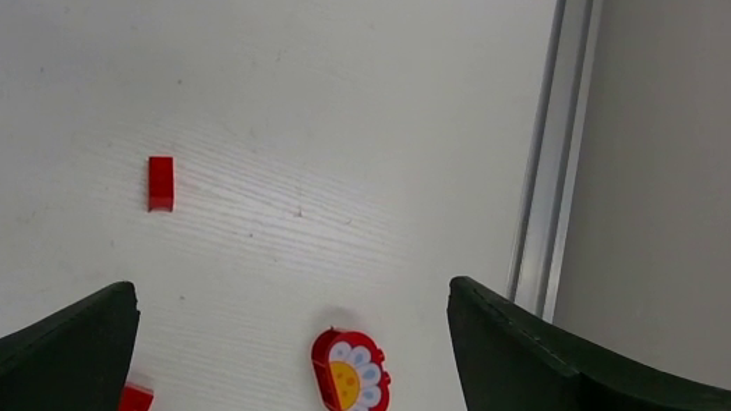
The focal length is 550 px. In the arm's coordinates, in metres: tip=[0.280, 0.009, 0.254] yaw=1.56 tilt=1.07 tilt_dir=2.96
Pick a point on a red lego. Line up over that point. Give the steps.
Red lego: at (136, 400)
Where the gripper would land: (203, 305)
Gap right in the picture ≈ -0.041 m
Gap up in the picture ≈ -0.057 m
Picture right, in the arm's axes = (cos(yaw), sin(yaw)) = (cos(1.56), sin(1.56)) = (0.011, 1.000)
Picture up, in the arm's axes = (-sin(yaw), cos(yaw)) = (-1.000, 0.011)
Move = gap right × picture right + gap up × picture up = -0.041 × (0.011, 1.000) + (-0.057) × (-1.000, 0.011) = (0.057, -0.042) m
Target = tip + move = (0.280, 0.009) + (0.057, -0.042) = (0.337, -0.033) m
Length of the move = √(0.057² + (-0.042)²) = 0.071 m
Lined up already (within 0.02 m)? 0.071 ≥ 0.02, so no
